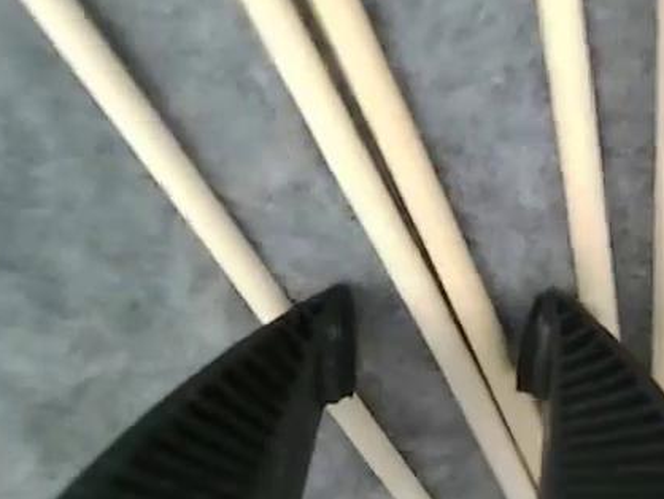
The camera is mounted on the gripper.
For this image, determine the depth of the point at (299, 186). The point at (299, 186) sits 11.6 centimeters from the camera.
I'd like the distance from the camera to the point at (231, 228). The z-distance from the camera to the point at (231, 228) is 11.9 centimeters.
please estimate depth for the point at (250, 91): The picture puts the point at (250, 91) at a depth of 10.8 centimeters.
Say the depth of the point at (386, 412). The estimated depth of the point at (386, 412) from the camera is 14.1 centimeters.
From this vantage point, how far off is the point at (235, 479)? The point at (235, 479) is at a depth of 9.1 centimeters.
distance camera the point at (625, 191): The camera sees the point at (625, 191) at a depth of 11.8 centimeters.
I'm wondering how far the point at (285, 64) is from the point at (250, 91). The point at (250, 91) and the point at (285, 64) are 0.8 centimeters apart.
